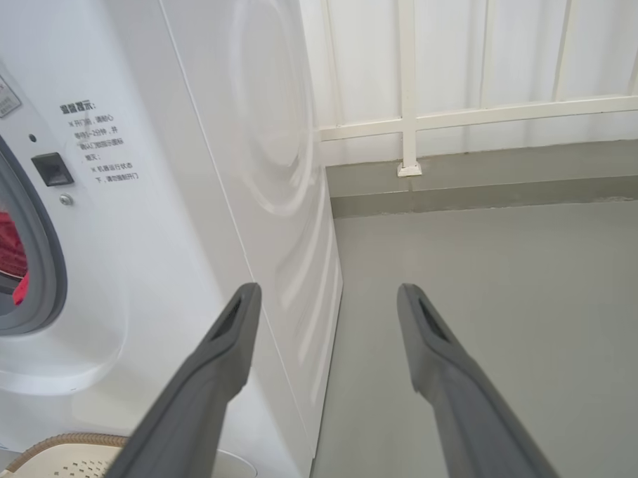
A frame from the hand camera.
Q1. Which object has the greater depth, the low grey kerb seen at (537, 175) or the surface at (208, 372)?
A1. The low grey kerb seen at (537, 175) is the more distant one.

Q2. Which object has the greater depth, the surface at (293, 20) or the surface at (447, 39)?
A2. The surface at (447, 39) is the more distant one.

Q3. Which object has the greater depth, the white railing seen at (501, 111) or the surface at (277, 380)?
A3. The white railing seen at (501, 111) is the more distant one.

